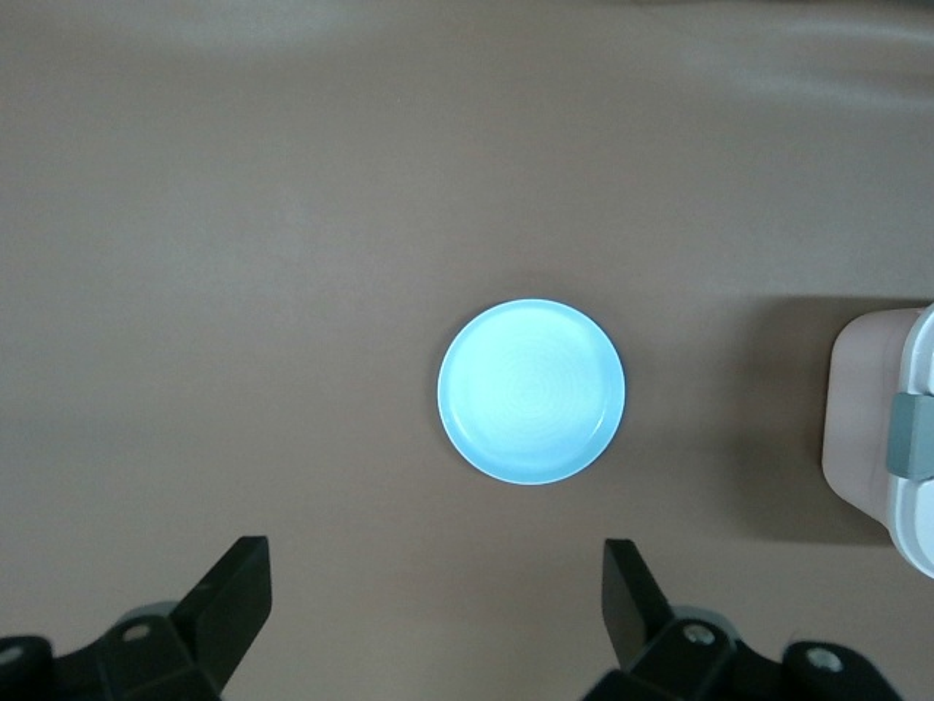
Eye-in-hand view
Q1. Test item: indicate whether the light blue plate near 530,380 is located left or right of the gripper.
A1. right

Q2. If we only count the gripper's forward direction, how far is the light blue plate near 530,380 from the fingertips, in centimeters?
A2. 41.3

